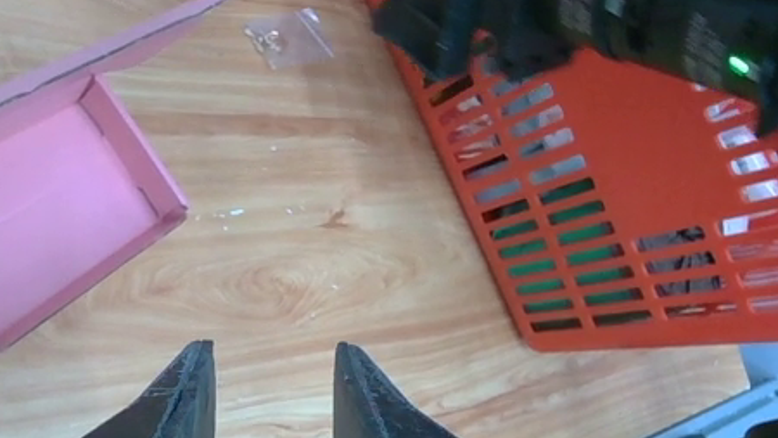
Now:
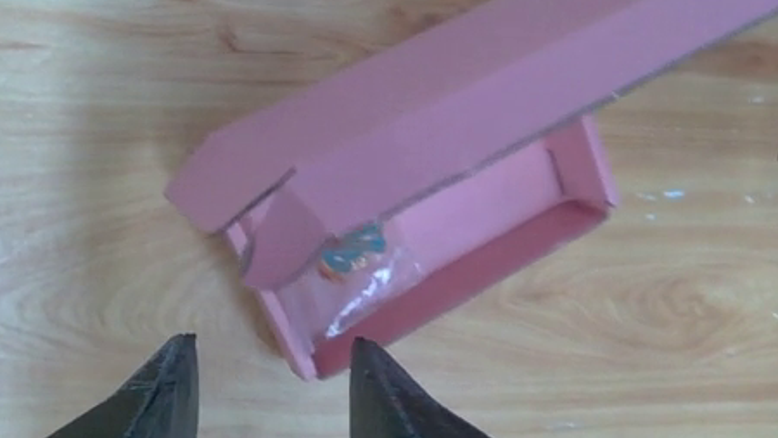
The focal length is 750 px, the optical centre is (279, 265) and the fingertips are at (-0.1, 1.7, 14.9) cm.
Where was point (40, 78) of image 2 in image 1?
out of view
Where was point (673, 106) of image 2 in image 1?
[219, 156]
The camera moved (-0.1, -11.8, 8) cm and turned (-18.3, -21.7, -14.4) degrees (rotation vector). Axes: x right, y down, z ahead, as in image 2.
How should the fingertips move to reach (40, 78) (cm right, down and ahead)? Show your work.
Same point in image 1: out of view, so can't triangulate
Depth by eye ≈ 23.0 cm
Right of the camera = (x − centre x) × depth / focal length = (40 − 279) × 23.0 / 750 = -7.3 cm
Down from the camera = (y − centre y) × depth / focal length = (78 − 265) × 23.0 / 750 = -5.7 cm
From the fingertips = (right, down, depth) − fingertips = (-7.3, -5.7, 23.0) − (-0.1, 1.7, 14.9) = (-7.2, -7.4, 8.1) cm
Between the fingers? no
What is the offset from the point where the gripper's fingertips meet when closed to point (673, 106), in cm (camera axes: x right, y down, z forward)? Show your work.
Same point in image 1: (219, 156)
Lens distortion: small
With the camera's turn undone = (219, 156) rotated by (18.3, 21.7, 14.4) degrees = (588, -98)
Disparity in y = -98 − 106 = -204 px
Pixels from centre = -98 − 265 = -363 px
Depth = (focal length × move down − pixels from centre × move ahead) / disparity = (750 × (-11.8) − (-363) × 8) / (-204) = (-8850 − (-2904)) / (-204) = -5946 / (-204) = 29.1 cm
Right of the camera ≈ 15.4 cm
Down from the camera ≈ -6.2 cm
From the fingertips = (right, down, depth) − fingertips = (15.4, -6.2, 29.1) − (-0.1, 1.7, 14.9) = (15.5, -7.9, 14.2) cm
Between the fingers? no
